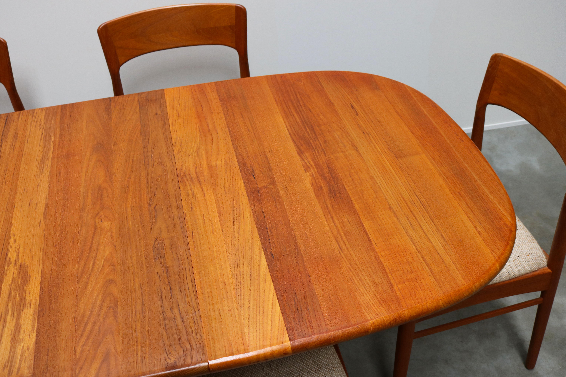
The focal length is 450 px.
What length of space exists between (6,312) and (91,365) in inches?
8.0

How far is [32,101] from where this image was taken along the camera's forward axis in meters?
1.92

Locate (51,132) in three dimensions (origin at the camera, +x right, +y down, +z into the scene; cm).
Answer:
(-60, -14, 116)

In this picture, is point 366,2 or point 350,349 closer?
point 350,349

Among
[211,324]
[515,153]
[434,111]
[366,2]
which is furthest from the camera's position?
[515,153]

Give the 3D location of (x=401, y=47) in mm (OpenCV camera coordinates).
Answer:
(560, -668, 2102)

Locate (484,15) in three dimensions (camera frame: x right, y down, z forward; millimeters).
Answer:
(947, -815, 2090)

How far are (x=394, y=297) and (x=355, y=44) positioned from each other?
5.07 ft

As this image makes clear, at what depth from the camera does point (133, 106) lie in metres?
1.23

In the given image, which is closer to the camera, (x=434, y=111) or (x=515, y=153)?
(x=434, y=111)

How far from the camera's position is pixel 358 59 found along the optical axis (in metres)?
2.10

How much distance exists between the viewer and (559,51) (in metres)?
2.29

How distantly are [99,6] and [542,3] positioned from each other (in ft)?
6.53

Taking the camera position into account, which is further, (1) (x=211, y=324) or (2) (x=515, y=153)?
(2) (x=515, y=153)

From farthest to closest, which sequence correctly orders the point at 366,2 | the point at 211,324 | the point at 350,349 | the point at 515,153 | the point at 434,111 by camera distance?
the point at 515,153 > the point at 366,2 > the point at 350,349 > the point at 434,111 > the point at 211,324

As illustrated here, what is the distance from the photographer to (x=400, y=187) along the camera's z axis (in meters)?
0.97

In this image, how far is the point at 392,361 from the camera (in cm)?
151

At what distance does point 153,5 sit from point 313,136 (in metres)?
1.09

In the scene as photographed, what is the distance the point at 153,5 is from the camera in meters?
1.79

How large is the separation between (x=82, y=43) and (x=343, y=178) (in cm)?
138

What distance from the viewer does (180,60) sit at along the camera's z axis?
1963 millimetres

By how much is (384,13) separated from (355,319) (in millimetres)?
1631

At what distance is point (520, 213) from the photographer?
1.98 meters
